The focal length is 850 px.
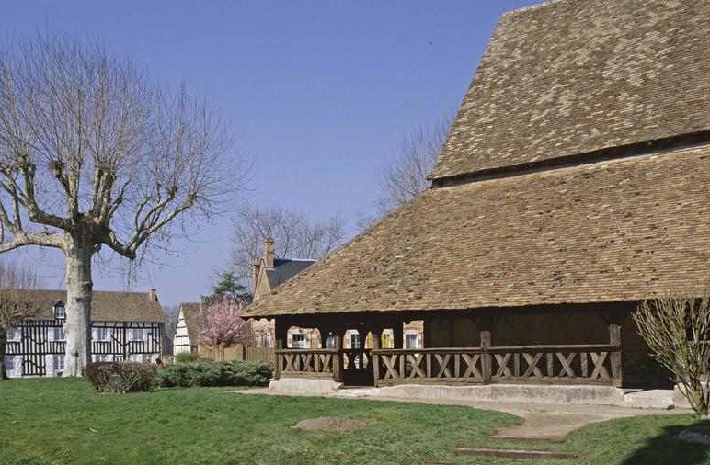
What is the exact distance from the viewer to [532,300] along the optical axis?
16.6 metres

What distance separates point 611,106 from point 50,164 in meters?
15.7

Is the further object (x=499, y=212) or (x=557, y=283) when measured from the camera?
(x=499, y=212)

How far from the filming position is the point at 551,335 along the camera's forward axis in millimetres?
20612

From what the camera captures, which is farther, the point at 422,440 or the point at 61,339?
the point at 61,339

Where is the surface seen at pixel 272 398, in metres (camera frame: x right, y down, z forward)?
(-1.74, 3.51, 17.94)

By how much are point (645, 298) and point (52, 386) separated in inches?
620

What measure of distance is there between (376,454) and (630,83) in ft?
47.3

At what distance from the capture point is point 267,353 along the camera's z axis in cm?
3526

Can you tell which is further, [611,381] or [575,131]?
[575,131]

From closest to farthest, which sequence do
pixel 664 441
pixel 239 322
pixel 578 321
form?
pixel 664 441
pixel 578 321
pixel 239 322

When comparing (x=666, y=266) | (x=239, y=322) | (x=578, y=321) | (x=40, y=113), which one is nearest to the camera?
(x=666, y=266)

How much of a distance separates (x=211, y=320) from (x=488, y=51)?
34.3 metres

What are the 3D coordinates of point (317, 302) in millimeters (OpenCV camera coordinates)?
(-875, 1652, 19916)

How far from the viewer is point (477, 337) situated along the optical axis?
22.1 meters

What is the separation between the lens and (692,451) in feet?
32.5

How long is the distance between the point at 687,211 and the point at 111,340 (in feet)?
181

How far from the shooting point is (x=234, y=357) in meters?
38.3

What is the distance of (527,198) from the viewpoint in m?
20.6

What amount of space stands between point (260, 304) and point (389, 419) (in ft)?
26.0

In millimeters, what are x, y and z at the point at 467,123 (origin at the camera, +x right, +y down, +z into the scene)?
(3315, -3207, 24987)

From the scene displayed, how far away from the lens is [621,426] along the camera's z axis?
12279 mm

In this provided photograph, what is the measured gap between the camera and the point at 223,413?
607 inches
